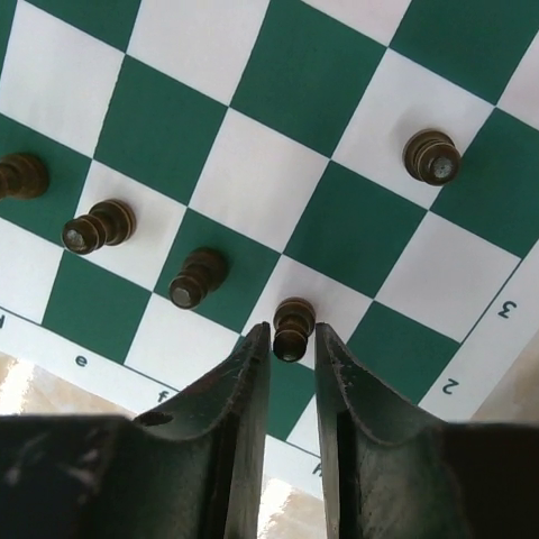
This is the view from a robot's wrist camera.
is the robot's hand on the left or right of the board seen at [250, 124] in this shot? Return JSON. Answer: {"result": "right"}
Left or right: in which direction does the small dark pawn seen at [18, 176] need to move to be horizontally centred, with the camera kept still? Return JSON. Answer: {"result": "right"}
